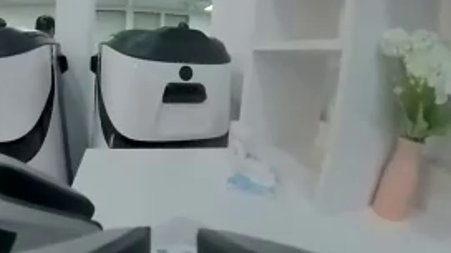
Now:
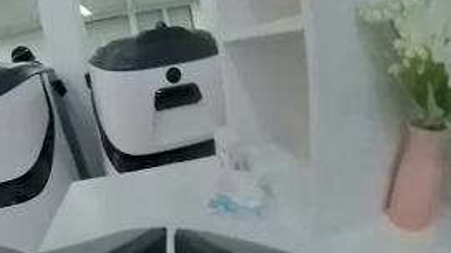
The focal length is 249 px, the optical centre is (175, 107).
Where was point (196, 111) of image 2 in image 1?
[199, 110]
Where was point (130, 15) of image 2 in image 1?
[128, 12]
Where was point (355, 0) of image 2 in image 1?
[379, 37]
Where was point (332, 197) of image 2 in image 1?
[337, 181]
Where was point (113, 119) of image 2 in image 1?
[119, 103]
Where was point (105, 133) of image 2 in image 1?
[107, 114]
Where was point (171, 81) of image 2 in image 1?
[182, 78]
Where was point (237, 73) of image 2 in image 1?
[258, 77]
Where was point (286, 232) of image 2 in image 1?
[295, 209]
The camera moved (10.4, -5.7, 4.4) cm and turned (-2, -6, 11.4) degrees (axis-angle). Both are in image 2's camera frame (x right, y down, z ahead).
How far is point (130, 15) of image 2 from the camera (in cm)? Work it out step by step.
Same point in image 1: (128, 12)
Lens distortion: small
Without the rotation = (128, 12) rotated by (2, 6, -11.4) degrees = (135, 12)
Shift in x = 135 − 130 = 5 px, too small to triangulate
Estimated depth ≈ 337.2 cm
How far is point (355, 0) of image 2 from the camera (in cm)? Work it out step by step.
Same point in image 1: (379, 37)
Lens distortion: too large to triangulate
Estimated depth ≈ 20.0 cm
